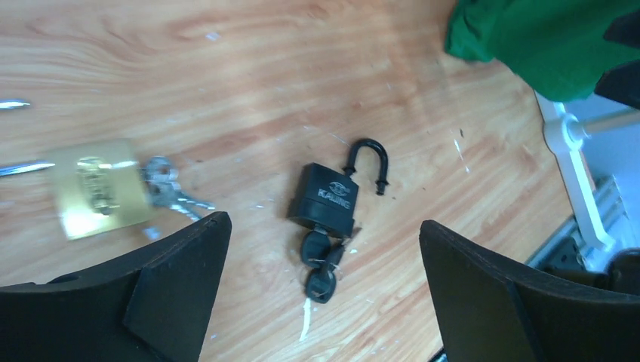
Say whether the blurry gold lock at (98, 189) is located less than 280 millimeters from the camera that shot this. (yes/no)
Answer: yes
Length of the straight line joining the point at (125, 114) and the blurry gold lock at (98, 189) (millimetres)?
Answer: 59
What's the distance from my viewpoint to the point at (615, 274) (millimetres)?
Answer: 345
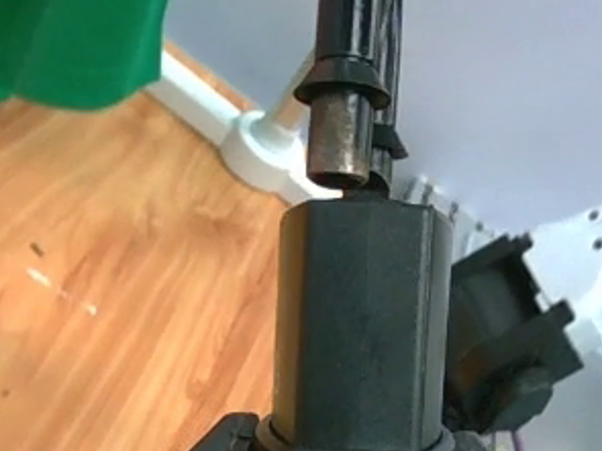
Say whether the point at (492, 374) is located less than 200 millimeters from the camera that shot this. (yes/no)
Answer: no
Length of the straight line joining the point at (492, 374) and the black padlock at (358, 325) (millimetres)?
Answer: 353
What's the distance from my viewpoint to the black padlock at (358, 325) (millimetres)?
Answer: 113
